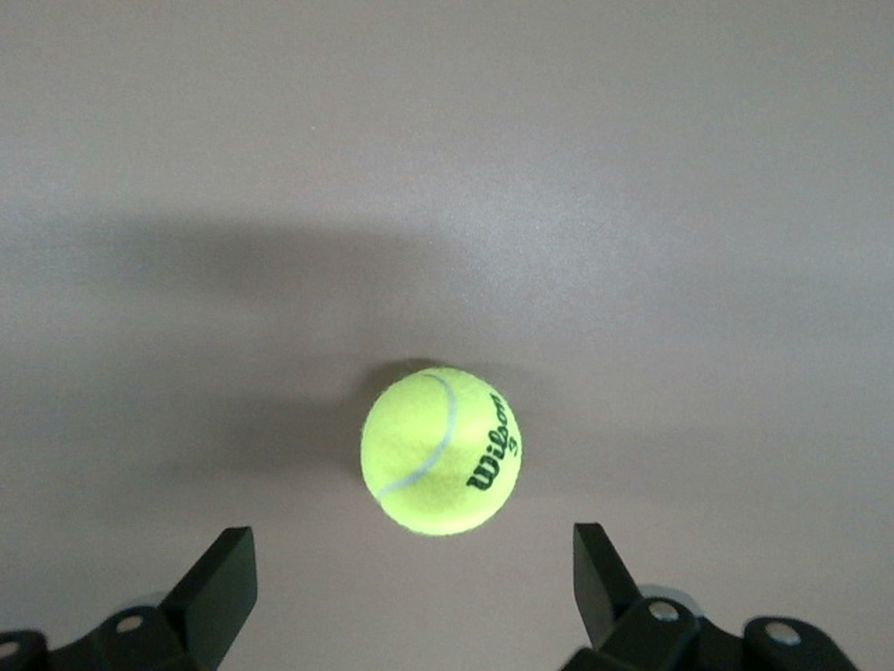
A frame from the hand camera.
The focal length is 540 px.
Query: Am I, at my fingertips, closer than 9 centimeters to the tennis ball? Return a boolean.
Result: true
